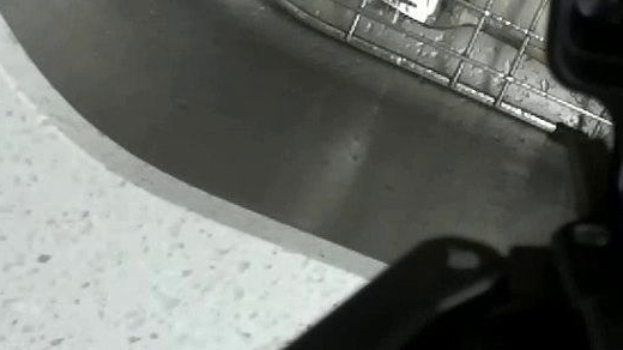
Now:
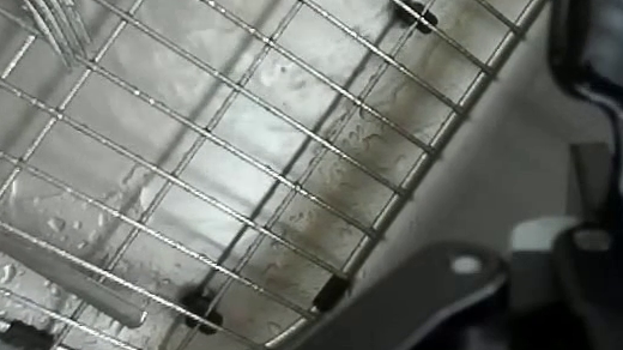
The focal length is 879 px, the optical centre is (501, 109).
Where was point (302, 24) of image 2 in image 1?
out of view
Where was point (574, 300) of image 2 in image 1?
on the gripper
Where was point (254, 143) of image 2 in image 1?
out of view
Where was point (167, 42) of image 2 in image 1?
out of view
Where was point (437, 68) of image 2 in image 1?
out of view
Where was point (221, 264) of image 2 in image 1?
out of view
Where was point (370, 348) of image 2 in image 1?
on the gripper
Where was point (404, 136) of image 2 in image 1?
out of view
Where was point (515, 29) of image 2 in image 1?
out of view
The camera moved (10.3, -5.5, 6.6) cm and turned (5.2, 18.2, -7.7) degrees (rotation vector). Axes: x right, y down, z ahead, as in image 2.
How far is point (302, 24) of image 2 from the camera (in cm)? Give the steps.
Same point in image 1: out of view, so can't triangulate
Estimated depth ~ 45.3 cm
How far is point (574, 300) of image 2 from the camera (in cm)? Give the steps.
Same point in image 1: it moves with the camera, so can't triangulate
Estimated depth ~ 10.8 cm
